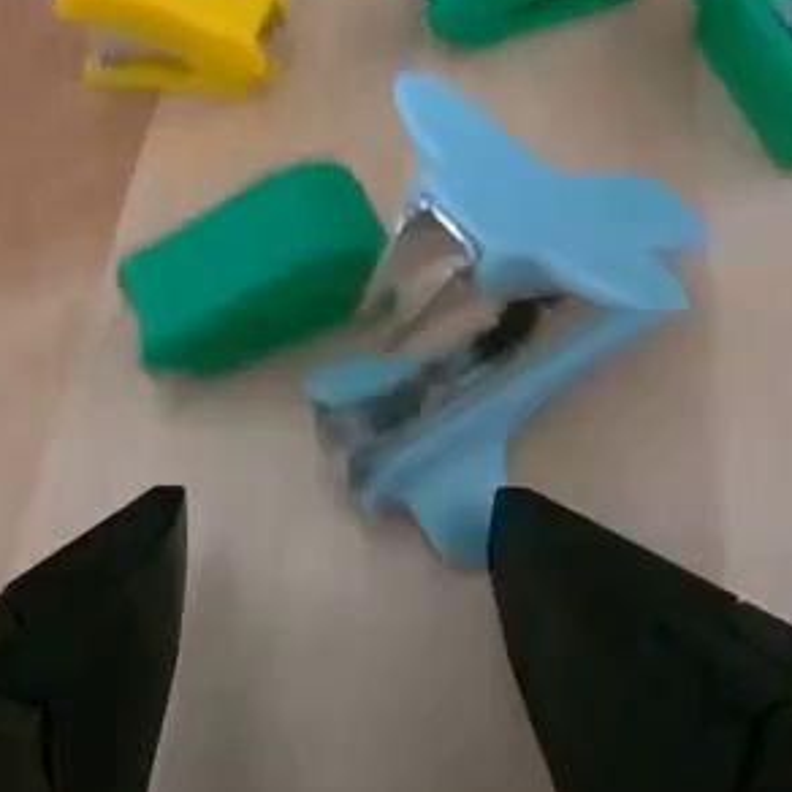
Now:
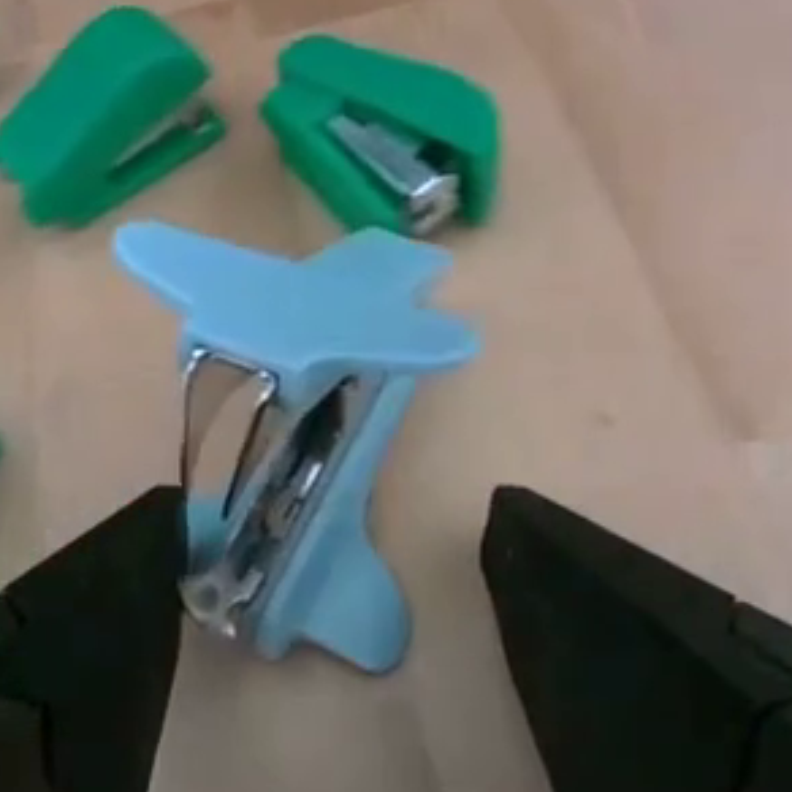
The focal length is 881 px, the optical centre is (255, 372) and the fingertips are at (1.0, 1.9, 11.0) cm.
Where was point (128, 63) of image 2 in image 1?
out of view
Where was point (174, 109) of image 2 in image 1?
out of view
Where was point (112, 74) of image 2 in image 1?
out of view
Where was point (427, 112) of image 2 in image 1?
out of view
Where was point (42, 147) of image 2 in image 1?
out of view
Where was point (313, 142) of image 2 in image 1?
[750, 13]
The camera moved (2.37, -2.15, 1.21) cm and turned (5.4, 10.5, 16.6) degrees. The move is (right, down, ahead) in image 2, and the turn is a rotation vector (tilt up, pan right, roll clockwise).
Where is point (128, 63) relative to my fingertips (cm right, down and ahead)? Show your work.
Match in image 1: out of view, so can't triangulate
Depth ≈ 13.8 cm
Right of the camera = (x - centre x) × depth / focal length = (128 - 255) × 13.8 / 881 = -2.0 cm
Down from the camera = (y - centre y) × depth / focal length = (63 - 372) × 13.8 / 881 = -4.8 cm
From the fingertips = (right, down, depth) - fingertips = (-2.0, -4.8, 13.8) - (1.0, 1.9, 11.0) = (-3.0, -6.7, 2.8) cm
Would the fingertips close on that exact spot? no
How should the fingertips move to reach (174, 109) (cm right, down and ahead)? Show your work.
Match in image 1: out of view, so can't triangulate
Depth ≈ 14.5 cm
Right of the camera = (x - centre x) × depth / focal length = (174 - 255) × 14.5 / 881 = -1.3 cm
Down from the camera = (y - centre y) × depth / focal length = (109 - 372) × 14.5 / 881 = -4.3 cm
From the fingertips = (right, down, depth) - fingertips = (-1.3, -4.3, 14.5) - (1.0, 1.9, 11.0) = (-2.3, -6.2, 3.5) cm
Would the fingertips close on that exact spot? no
